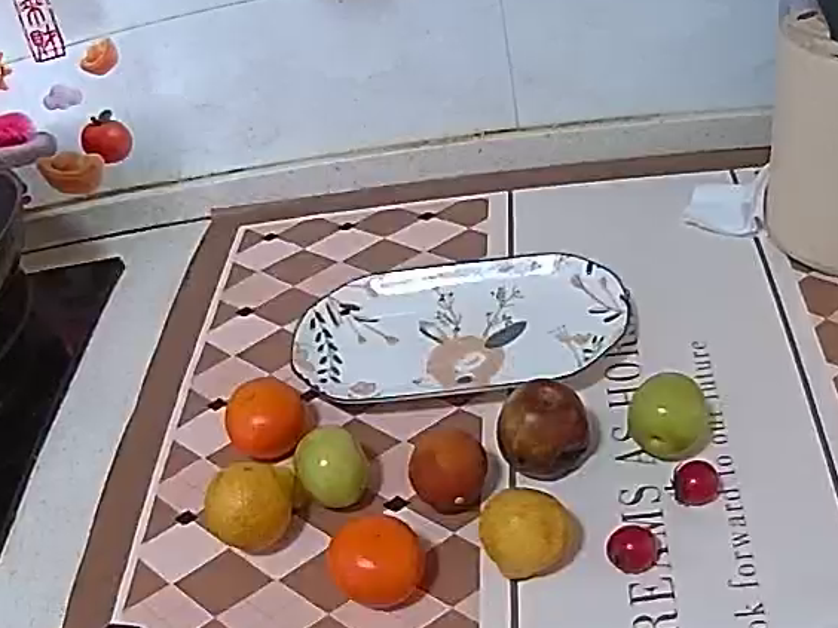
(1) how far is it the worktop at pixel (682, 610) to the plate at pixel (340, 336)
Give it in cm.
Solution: 38.2 cm
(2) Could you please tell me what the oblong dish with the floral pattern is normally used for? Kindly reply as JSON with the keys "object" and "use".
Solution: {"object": "oblong dish with a floral pattern", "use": "serving or holding food"}
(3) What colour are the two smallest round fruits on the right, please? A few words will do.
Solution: Dark pinkish red
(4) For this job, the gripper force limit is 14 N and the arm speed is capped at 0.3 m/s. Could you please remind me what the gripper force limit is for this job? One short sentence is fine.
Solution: The gripper force limit is 14 N.
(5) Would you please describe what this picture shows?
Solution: An oblong patterned plate sits on a mat on a kitchen counter, with an assortment of round fruits in various colours laid out in front of it.
